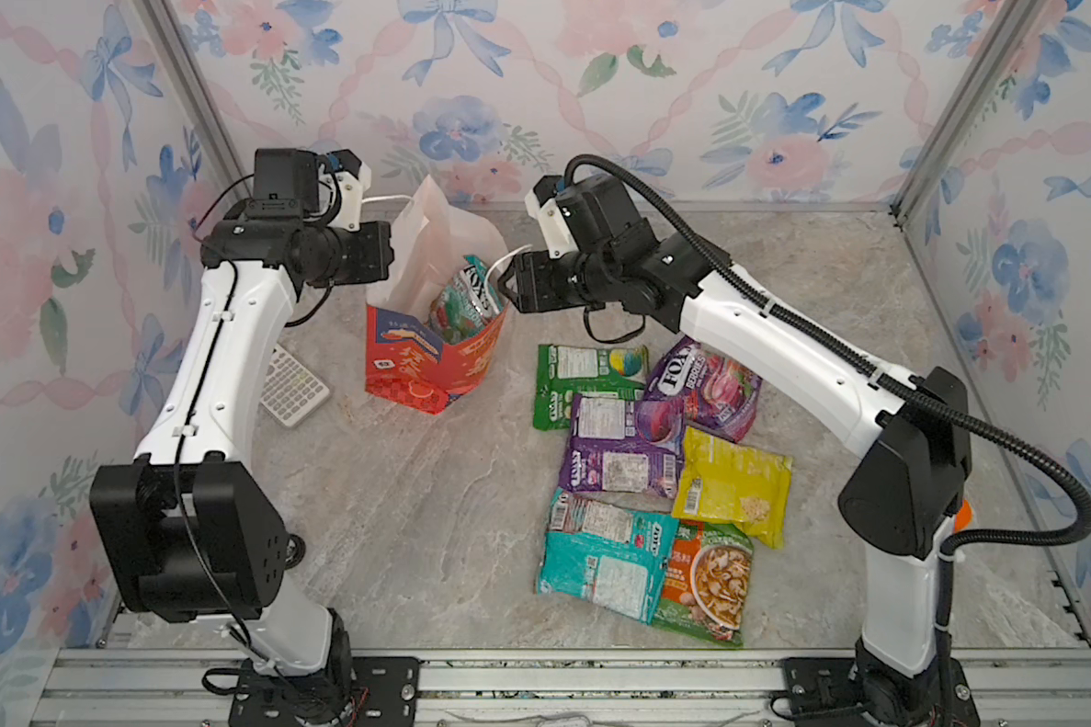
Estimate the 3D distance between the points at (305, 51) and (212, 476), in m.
0.768
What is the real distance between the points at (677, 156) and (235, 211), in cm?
78.2
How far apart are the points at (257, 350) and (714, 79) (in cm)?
81.9
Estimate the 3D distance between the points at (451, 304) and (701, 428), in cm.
38.5
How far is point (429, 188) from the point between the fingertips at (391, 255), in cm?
11.0
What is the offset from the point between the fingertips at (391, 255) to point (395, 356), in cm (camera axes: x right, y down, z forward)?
-0.3, 12.9, 4.0
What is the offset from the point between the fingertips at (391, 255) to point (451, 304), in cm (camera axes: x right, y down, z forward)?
6.0, 6.6, 11.6
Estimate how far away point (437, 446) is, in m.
0.948
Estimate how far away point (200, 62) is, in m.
1.039
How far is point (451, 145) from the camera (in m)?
1.173
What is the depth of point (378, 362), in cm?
90.8
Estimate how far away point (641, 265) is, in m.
0.601
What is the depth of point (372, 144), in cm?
116.7
